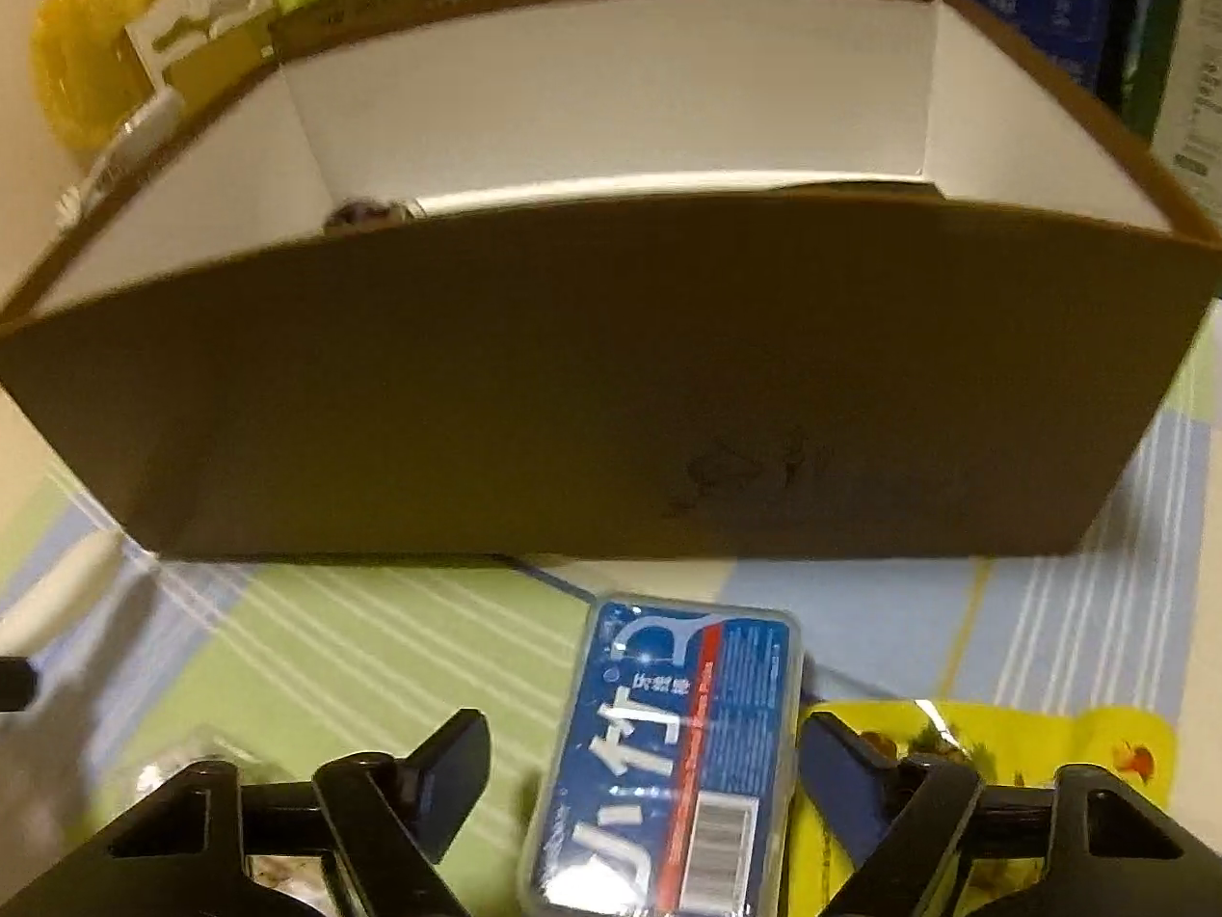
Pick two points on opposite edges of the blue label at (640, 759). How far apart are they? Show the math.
Real size ≈ 4.1 cm
Edge pixels: (561, 750), (777, 777)
Size in the image = √((777 - 561)² + (777 - 750)²) = 218 px
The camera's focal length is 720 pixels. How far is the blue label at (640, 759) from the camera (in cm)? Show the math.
Distance from the camera = focal length × real size / size in the image = 720 × 4.1 / 218 = 13.5 cm
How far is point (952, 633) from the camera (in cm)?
18.7
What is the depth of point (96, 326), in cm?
13.6
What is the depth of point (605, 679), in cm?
14.4
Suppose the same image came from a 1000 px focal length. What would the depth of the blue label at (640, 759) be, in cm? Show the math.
Distance from the camera = focal length × real size / size in the image = 1000 × 4.1 / 218 = 18.8 cm
